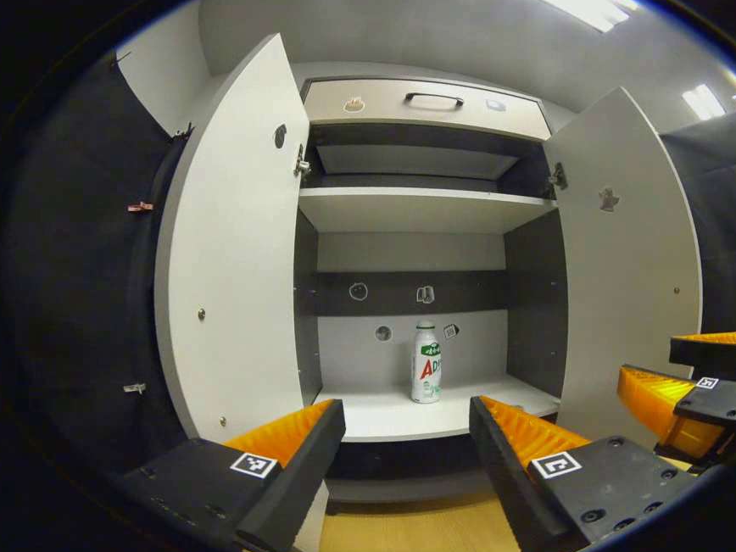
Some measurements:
Find the real distance, not the image one, between the dark handle at [432, 98] and the white bottle at [426, 362]. -> 24.3 inches
Find the real distance, not the image one, between the spot at pixel [279, 272] and the spot at pixel [576, 377]. -> 20.7 inches
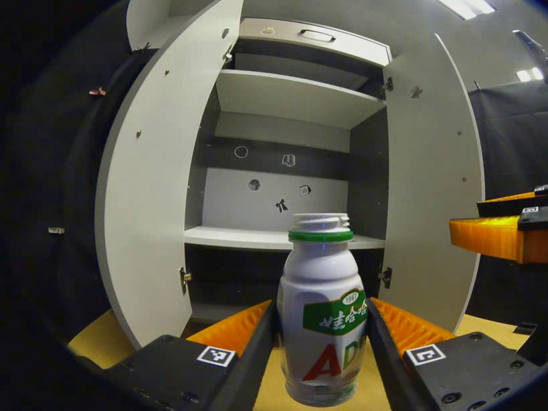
Find the real distance, not the image one, between the spot at pixel [448, 167] and the spot at pixel [140, 187]. -> 19.3 inches
Find the real distance, not the image one, between the spot at pixel [453, 320] and the bottle at [322, 304]. -> 14.4 inches
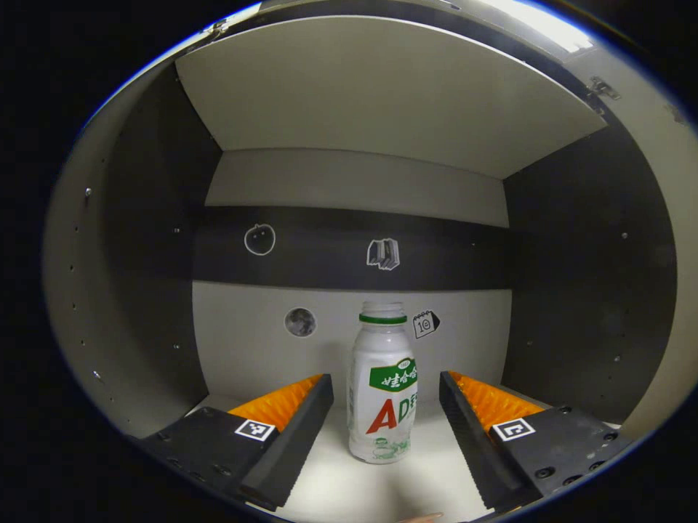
Find the real distance, not the image one, between the white bottle at [382, 391] and the spot at pixel [254, 269]. -> 9.1 inches
Find the real distance, not the image one, between the spot at pixel [497, 289] and the spot at pixel [463, 307]. -> 3.0 inches
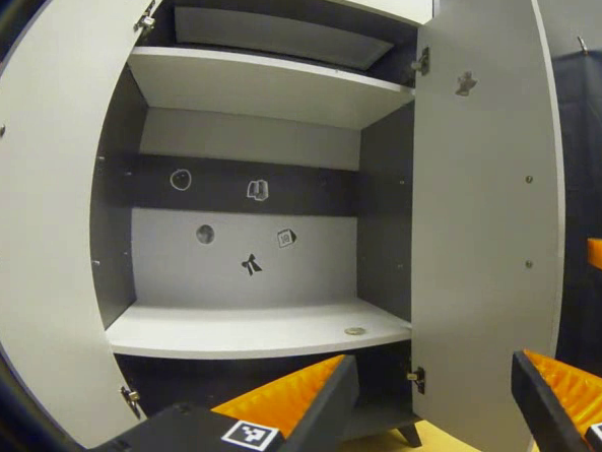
Find the real distance, not the image one, between the spot at pixel [495, 90] and the open cabinet at [260, 170]. -> 20.3 inches
Find the real distance, not the image one, between the spot at pixel [494, 248] and the spot at pixel [479, 279]. -> 2.1 inches
